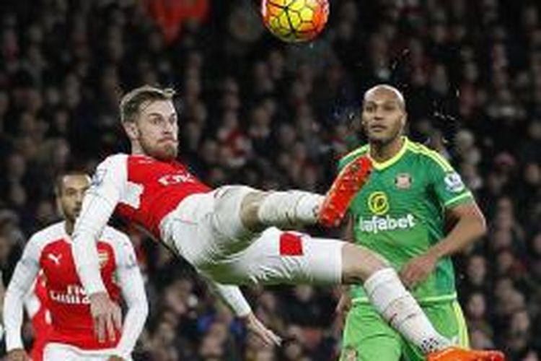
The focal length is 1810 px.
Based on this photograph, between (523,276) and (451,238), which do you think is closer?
(451,238)

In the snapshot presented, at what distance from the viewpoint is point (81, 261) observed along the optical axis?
9.43m

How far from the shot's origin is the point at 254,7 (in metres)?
19.1

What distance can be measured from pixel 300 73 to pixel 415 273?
930 centimetres

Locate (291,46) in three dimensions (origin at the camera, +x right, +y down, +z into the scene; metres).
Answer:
(0.21, -1.40, 18.89)

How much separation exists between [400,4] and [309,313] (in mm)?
5196

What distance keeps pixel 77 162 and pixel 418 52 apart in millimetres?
4631

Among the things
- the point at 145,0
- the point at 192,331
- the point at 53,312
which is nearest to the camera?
the point at 53,312

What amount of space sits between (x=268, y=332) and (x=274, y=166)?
22.8ft

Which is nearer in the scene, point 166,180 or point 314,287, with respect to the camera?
point 166,180

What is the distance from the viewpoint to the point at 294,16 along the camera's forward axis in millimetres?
11328

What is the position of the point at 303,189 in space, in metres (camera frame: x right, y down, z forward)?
(0.31, 0.09, 17.06)

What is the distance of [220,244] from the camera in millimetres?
9188

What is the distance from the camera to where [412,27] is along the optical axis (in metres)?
19.7

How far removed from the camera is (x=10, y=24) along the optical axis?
56.6 feet

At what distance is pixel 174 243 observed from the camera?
31.5 feet

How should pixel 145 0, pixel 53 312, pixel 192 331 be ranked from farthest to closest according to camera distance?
1. pixel 145 0
2. pixel 192 331
3. pixel 53 312

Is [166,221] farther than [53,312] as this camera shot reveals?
No

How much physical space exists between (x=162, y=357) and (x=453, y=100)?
536cm

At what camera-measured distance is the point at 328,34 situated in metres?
19.2

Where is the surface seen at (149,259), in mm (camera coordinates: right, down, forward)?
(-1065, 696, 15930)

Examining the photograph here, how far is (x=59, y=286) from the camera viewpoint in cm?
1171

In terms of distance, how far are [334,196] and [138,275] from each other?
127 inches
